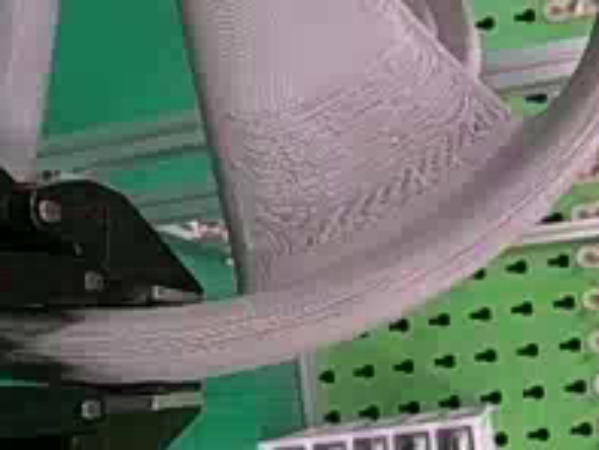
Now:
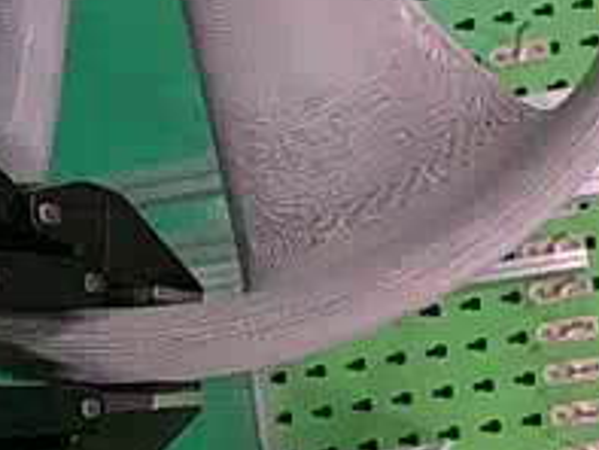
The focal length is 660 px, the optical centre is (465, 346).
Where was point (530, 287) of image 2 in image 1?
[579, 251]
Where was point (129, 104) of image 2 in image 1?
[178, 54]
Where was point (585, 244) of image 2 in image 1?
out of view
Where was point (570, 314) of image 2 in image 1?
out of view
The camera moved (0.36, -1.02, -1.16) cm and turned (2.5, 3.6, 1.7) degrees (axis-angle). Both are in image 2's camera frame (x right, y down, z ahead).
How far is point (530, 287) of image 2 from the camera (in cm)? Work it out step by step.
In image 1: (579, 251)
Lens distortion: small
Corrected for the turn = (579, 251) rotated by (-2.5, -3.6, -1.7) degrees = (534, 278)
Disparity in y = 278 - 287 = -9 px, too small to triangulate
Depth ~ 79.1 cm
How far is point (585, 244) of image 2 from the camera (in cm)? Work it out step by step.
In image 1: out of view, so can't triangulate
Depth ~ 80.6 cm
